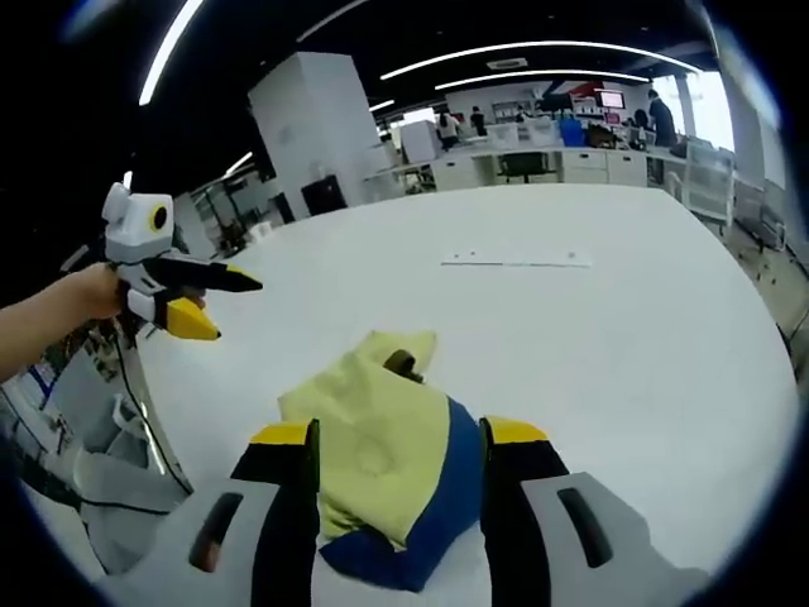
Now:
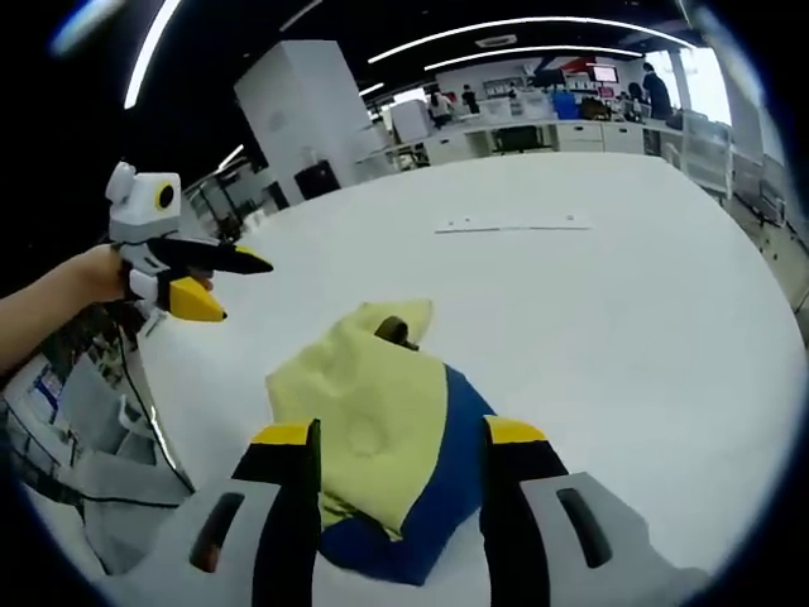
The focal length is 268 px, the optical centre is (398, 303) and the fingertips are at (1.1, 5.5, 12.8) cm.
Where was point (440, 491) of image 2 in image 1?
[441, 506]
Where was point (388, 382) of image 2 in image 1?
[397, 411]
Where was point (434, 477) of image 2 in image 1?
[436, 494]
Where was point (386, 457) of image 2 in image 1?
[391, 476]
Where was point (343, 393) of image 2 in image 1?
[355, 419]
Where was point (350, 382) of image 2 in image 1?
[362, 410]
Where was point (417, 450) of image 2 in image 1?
[421, 471]
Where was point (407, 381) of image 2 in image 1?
[414, 410]
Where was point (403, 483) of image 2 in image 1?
[408, 500]
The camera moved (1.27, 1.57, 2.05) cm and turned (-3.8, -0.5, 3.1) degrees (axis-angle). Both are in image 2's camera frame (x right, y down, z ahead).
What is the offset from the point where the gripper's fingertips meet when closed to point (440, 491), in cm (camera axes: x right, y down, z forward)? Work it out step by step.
Match in image 1: (441, 506)
Lens distortion: too large to triangulate
Depth by eye ≈ 13.8 cm
Right of the camera ≈ 2.7 cm
Down from the camera ≈ 11.9 cm
Offset = (right, down, depth) - fingertips = (2.7, 11.9, 13.8) - (1.1, 5.5, 12.8) = (1.6, 6.4, 1.0) cm
Between the fingers? no
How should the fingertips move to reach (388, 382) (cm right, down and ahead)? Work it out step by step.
Match in image 1: (397, 411)
Lens distortion: small
Without the rotation = (397, 411) rotated by (3.8, 0.5, -3.1) degrees = (405, 391)
Disparity in x = 405 - 388 = 17 px
Pixels from centre = 405 - 398 = 7 px
Depth = (focal length · move right - pixels from centre · move ahead) / disparity = (268 · 1.27 - 7 · 2.05) / 17 = (340.36 - 14.35) / 17 = 326.01 / 17 = 19.2 cm
Right of the camera = (x - centre x) · depth / focal length = (388 - 398) · 19.2 / 268 = -0.7 cm
Down from the camera = (y - centre y) · depth / focal length = (382 - 303) · 19.2 / 268 = 5.7 cm
Offset = (right, down, depth) - fingertips = (-0.7, 5.7, 19.2) - (1.1, 5.5, 12.8) = (-1.8, 0.2, 6.4) cm
Between the fingers? no
